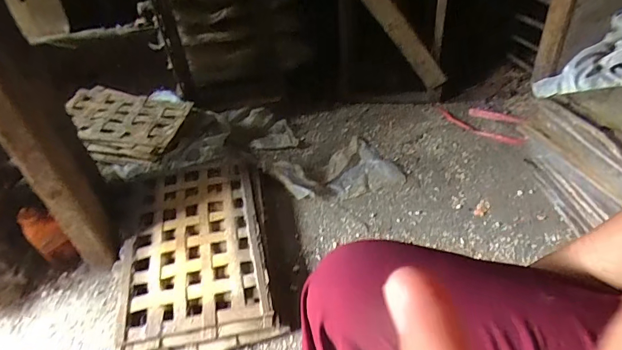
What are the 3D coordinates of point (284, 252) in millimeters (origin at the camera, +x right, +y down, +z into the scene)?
(-67, 199, 1028)

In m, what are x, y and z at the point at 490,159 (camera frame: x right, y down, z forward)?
(0.573, -0.048, 1.280)

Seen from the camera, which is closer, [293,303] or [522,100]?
[293,303]

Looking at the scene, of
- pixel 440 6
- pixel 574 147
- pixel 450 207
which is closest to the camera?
pixel 574 147

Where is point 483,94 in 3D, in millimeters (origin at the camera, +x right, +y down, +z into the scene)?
(674, -316, 1566)

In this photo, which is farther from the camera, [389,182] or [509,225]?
[389,182]

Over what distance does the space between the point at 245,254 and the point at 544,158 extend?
2.714 feet

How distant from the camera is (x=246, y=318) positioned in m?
0.864

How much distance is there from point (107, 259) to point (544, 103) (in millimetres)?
1237

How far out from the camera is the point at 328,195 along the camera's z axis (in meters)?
1.204

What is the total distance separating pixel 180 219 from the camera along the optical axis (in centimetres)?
107.0

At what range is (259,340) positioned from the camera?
2.868 feet

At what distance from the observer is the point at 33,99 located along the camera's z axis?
92.5 cm

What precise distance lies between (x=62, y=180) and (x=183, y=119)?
514 mm

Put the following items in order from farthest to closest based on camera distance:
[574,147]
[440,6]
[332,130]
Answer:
[332,130] > [440,6] > [574,147]

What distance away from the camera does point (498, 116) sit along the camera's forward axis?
4.725 feet

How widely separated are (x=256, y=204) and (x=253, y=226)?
0.340ft

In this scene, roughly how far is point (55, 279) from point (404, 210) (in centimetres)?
94.8

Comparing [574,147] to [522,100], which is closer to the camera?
[574,147]

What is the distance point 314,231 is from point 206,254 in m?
0.303

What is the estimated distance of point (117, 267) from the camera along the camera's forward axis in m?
1.004

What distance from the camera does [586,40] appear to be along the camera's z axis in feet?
4.442

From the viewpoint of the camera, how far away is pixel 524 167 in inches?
48.78
